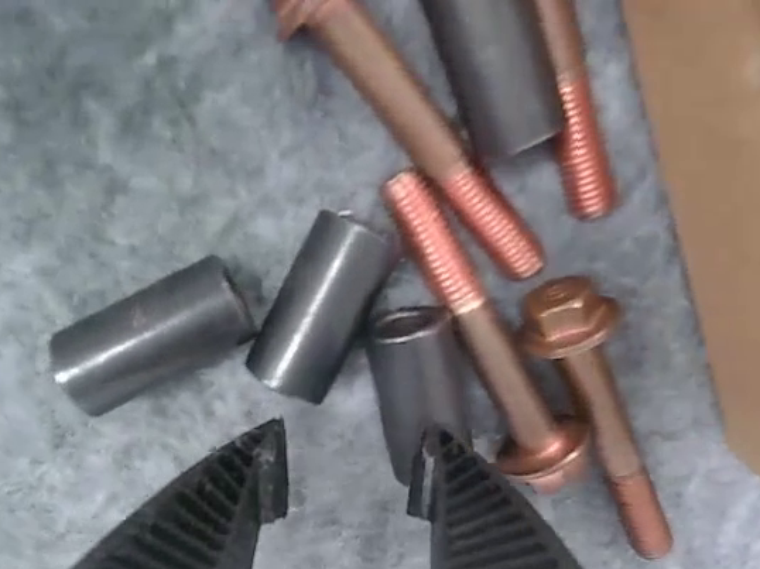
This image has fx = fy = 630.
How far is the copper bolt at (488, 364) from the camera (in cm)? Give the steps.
Physical size ~ 6.2 cm
Edges: (401, 232), (565, 481)
Apparent size = sqrt((565 - 401)**2 + (481 - 232)**2) = 298 px
Depth = focal length * physical size / apparent size = 630 * 6.2 / 298 = 13.1 cm
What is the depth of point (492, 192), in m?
0.127
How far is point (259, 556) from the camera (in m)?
0.143
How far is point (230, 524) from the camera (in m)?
0.099
